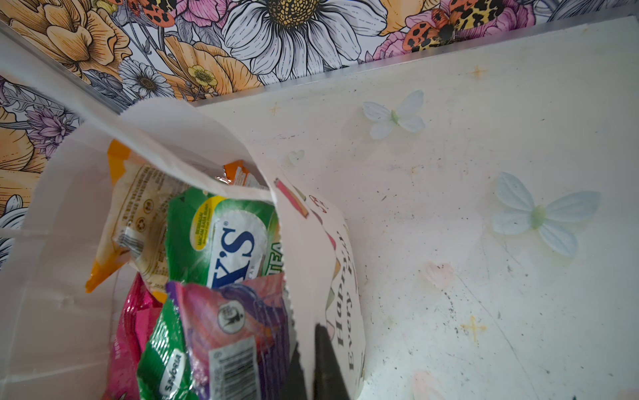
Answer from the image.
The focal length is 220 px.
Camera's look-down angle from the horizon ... 62°
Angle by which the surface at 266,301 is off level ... 67°
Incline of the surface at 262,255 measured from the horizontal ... 42°
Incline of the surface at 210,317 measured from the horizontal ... 55°
